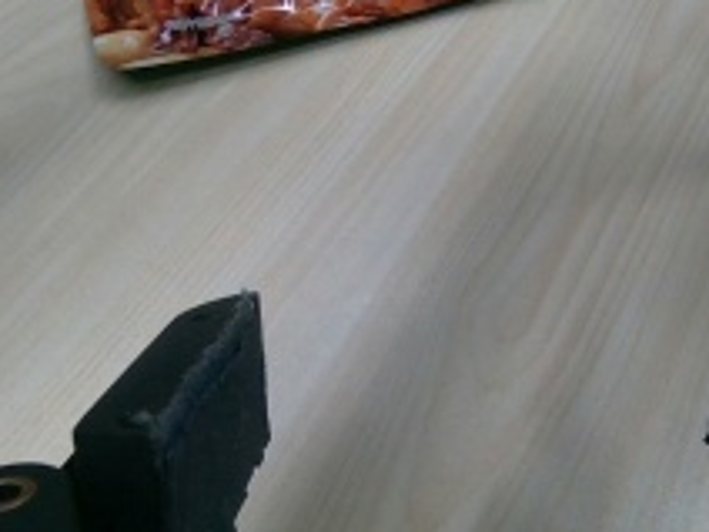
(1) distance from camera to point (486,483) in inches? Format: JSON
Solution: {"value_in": 6.1}
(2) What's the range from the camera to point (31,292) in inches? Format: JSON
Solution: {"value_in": 7.7}
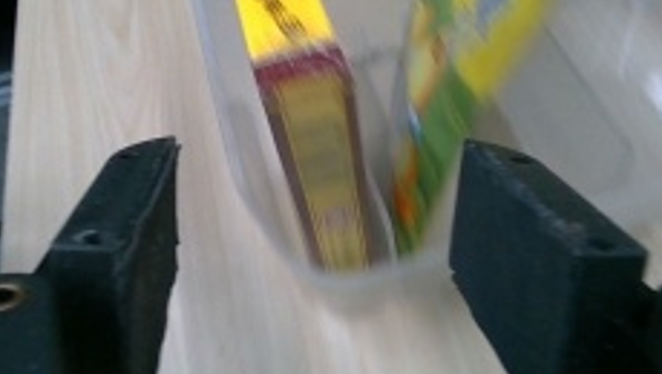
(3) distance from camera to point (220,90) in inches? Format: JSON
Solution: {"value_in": 8.2}
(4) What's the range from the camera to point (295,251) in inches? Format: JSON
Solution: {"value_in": 8.3}
